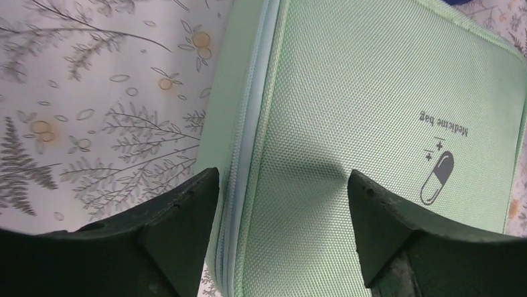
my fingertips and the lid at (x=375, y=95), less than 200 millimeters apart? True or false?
True
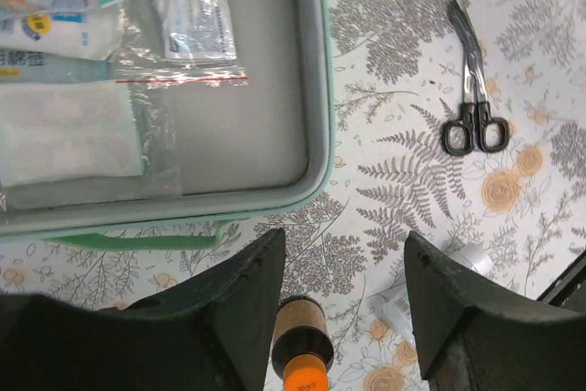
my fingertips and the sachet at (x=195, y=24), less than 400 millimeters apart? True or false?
True
